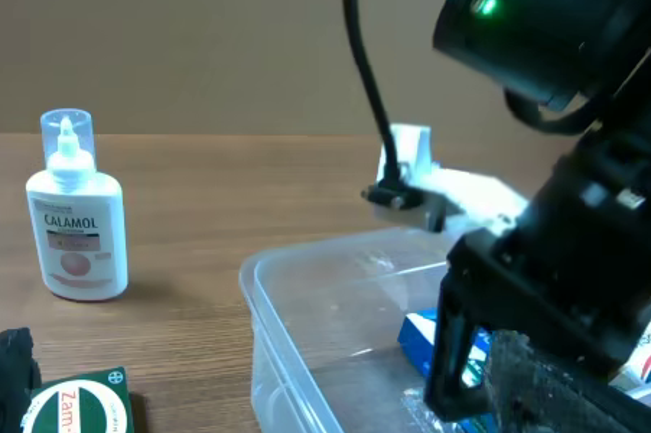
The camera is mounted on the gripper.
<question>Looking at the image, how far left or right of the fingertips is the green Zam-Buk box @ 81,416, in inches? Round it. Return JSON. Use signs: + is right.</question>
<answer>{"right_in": -4}</answer>
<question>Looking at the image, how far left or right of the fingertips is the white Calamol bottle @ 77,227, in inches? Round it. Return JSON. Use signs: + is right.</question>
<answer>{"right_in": -5}</answer>
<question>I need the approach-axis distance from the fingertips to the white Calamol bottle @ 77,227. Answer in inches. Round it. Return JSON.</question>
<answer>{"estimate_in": 8}</answer>
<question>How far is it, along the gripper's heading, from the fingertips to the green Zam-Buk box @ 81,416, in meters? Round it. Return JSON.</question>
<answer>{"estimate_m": 0.09}</answer>
